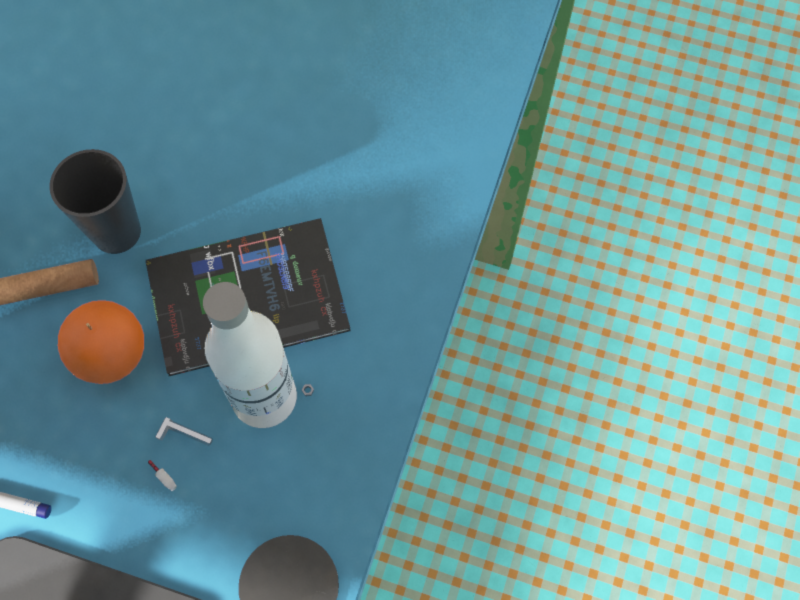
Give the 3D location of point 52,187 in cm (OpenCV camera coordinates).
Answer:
(-30.8, -10.0, 91.7)

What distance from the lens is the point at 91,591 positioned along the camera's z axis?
873mm

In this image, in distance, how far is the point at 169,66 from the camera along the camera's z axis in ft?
3.556

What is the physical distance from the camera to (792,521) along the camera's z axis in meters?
1.757

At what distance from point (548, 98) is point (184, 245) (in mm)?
613

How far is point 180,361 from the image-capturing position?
3.120 feet

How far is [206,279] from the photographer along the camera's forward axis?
98.2cm

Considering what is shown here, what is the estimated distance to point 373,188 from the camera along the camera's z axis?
3.377 ft

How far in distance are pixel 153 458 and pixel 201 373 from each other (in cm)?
8.8

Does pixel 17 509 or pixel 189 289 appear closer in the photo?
pixel 17 509

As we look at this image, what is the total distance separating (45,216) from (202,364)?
9.03 inches

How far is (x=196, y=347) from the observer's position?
956 millimetres

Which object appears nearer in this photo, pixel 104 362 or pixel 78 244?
pixel 104 362

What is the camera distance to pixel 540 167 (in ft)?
6.614

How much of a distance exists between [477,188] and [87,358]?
0.406 meters

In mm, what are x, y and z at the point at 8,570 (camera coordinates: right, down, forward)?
(-333, 230, 879)

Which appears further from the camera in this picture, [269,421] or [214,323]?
[269,421]
